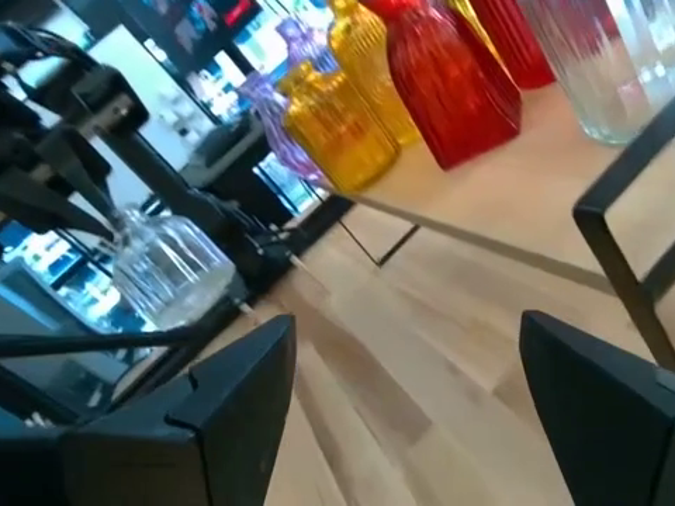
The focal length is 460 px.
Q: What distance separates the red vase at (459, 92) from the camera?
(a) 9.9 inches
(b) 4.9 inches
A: (a) 9.9 inches
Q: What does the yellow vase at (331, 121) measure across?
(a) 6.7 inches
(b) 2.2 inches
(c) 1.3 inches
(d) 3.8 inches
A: (b) 2.2 inches
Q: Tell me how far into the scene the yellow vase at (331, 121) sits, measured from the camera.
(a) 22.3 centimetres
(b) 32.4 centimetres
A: (b) 32.4 centimetres
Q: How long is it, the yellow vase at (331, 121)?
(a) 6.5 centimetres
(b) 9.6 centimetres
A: (b) 9.6 centimetres
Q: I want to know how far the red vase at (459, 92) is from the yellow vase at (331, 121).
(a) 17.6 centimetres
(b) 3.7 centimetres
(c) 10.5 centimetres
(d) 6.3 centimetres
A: (c) 10.5 centimetres
